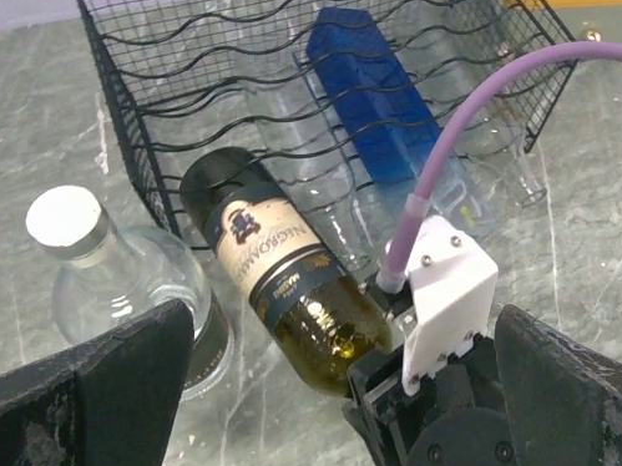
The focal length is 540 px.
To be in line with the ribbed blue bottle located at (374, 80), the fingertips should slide 1.2 centimetres right.
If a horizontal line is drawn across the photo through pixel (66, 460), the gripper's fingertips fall above it.
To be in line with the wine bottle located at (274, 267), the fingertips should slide 5.9 centimetres left.
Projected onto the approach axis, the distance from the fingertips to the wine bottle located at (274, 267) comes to 14.6 centimetres.
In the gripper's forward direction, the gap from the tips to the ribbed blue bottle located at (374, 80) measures 36.4 centimetres.
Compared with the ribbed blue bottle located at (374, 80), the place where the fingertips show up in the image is lower.
